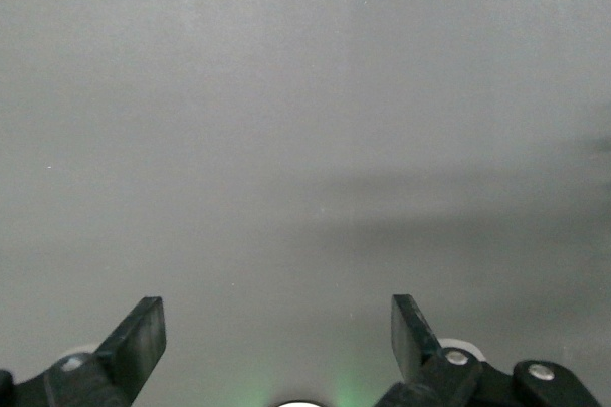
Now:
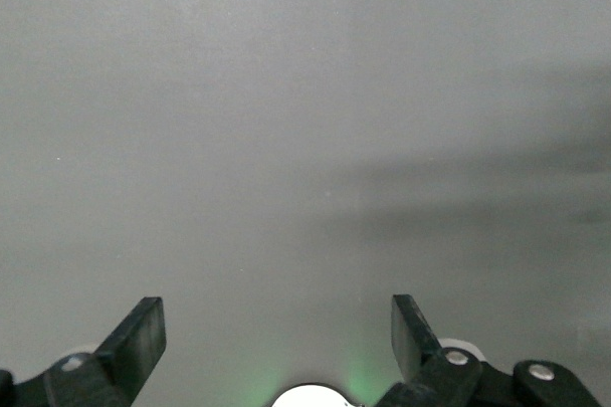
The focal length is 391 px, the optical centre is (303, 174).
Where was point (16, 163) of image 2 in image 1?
[5, 170]
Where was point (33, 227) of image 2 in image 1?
[20, 237]
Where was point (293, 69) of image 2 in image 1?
[293, 86]
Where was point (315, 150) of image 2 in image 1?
[311, 166]
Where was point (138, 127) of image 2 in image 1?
[133, 137]
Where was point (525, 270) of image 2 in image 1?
[513, 289]
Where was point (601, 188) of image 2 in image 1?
[587, 210]
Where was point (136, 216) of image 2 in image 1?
[127, 227]
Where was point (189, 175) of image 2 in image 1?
[184, 187]
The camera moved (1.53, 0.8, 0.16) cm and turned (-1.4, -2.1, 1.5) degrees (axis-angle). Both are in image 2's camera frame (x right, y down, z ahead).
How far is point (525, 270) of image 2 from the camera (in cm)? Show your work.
Match in image 1: (513, 289)
Lens distortion: small
Corrected for the turn = (513, 289) rotated by (1.4, 2.1, -1.5) degrees = (533, 275)
Disparity in x = 533 − 525 = 8 px, too small to triangulate
Depth ≈ 60.3 cm
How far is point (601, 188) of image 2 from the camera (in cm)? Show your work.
Match in image 1: (587, 210)
Lens distortion: small
Corrected for the turn = (587, 210) rotated by (1.4, 2.1, -1.5) degrees = (610, 193)
Disparity in x = 610 − 601 = 9 px, too small to triangulate
Depth ≈ 56.7 cm
